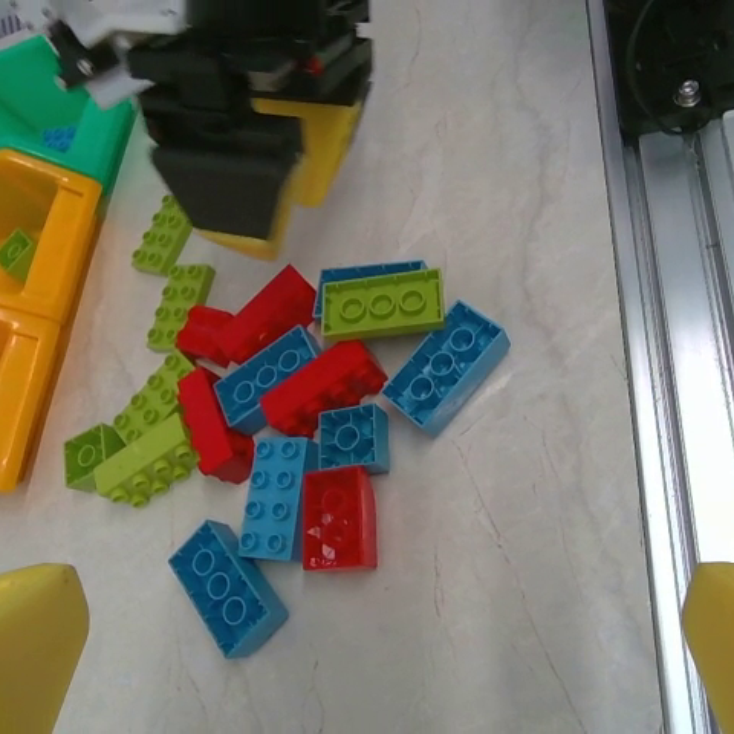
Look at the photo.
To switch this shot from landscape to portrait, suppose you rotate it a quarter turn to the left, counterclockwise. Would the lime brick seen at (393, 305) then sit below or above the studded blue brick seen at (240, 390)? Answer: above
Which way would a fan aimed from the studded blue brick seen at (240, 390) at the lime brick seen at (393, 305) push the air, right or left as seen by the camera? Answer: right
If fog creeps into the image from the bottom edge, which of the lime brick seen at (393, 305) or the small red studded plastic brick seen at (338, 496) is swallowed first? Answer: the small red studded plastic brick
